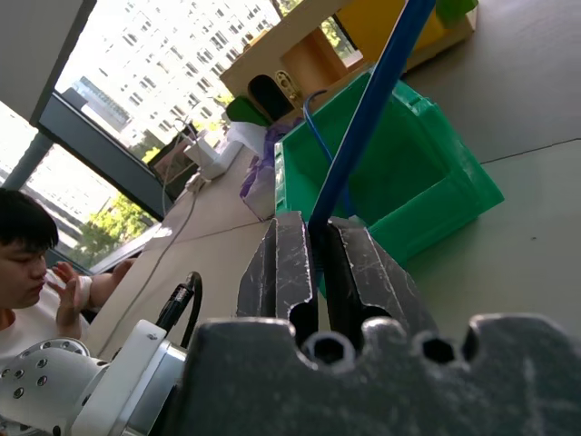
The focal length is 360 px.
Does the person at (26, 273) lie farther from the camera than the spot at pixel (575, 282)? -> Yes
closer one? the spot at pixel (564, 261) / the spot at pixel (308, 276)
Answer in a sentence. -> Comparing the spot at pixel (564, 261) and the spot at pixel (308, 276), the smaller distance from the camera belongs to the spot at pixel (308, 276).
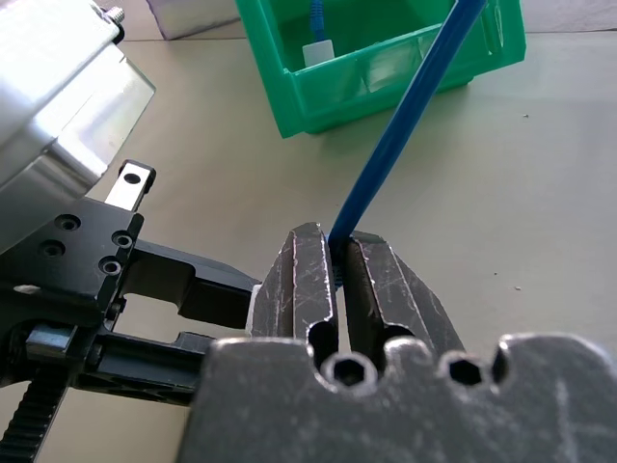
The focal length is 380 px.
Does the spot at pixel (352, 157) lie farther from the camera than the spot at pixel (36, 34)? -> Yes
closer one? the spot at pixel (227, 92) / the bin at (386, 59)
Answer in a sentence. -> Comparing the spot at pixel (227, 92) and the bin at (386, 59), the smaller distance from the camera belongs to the bin at (386, 59).
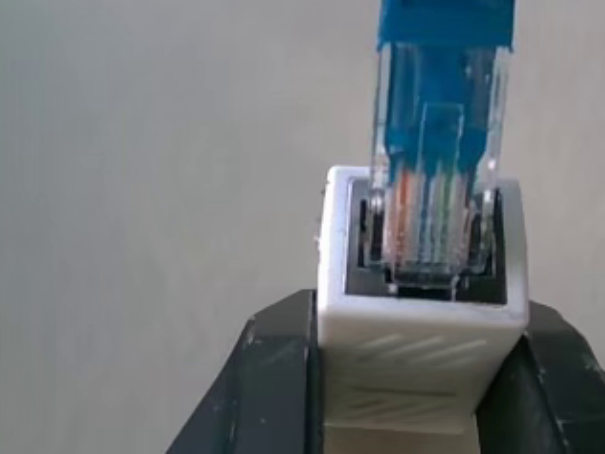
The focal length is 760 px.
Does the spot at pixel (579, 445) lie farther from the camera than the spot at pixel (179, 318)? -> No
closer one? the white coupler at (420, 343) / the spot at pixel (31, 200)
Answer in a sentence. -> Comparing the white coupler at (420, 343) and the spot at pixel (31, 200), the smaller distance from the camera belongs to the white coupler at (420, 343).
